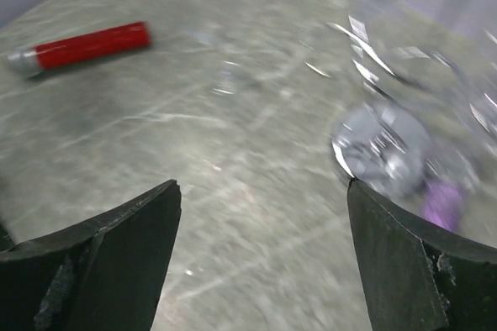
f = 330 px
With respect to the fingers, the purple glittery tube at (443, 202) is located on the right.
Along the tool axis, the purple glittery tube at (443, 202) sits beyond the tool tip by 12.5cm.
